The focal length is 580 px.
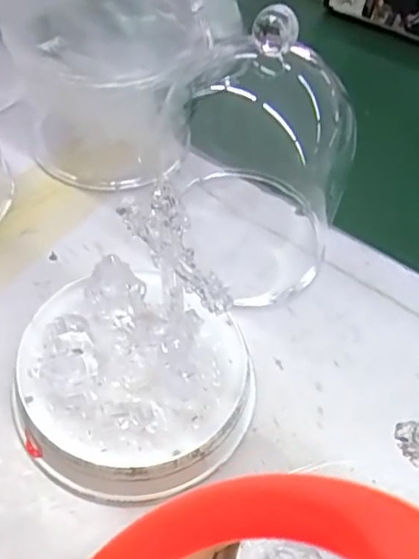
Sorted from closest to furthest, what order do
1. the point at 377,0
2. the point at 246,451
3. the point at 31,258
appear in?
the point at 246,451 → the point at 31,258 → the point at 377,0

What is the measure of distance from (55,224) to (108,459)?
21.2 cm

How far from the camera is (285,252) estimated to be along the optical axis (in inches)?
17.64

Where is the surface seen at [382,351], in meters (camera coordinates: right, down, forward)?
(0.120, 0.051, 0.405)

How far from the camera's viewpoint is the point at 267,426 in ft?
1.19

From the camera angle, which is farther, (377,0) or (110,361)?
(377,0)

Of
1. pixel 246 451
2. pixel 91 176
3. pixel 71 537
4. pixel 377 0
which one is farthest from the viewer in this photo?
pixel 377 0

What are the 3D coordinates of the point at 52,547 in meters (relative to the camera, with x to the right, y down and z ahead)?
(-0.089, 0.152, 0.310)

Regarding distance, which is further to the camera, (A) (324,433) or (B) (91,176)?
(B) (91,176)

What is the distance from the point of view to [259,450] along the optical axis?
1.167 ft

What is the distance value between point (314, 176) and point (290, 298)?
0.10m

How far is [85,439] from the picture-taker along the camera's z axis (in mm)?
312

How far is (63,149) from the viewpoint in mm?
497

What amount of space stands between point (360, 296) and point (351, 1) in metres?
0.37

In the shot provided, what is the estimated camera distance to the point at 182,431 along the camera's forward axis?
1.048ft

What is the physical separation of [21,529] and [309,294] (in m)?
0.25

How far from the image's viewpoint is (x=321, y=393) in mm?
382

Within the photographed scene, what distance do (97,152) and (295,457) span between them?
0.29 m

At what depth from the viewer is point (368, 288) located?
439mm

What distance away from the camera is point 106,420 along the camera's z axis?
0.32 m

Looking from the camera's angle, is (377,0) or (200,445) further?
(377,0)

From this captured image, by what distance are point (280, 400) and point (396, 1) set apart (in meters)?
0.46

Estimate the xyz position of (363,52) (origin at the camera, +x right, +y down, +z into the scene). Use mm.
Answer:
(173, -253, 684)
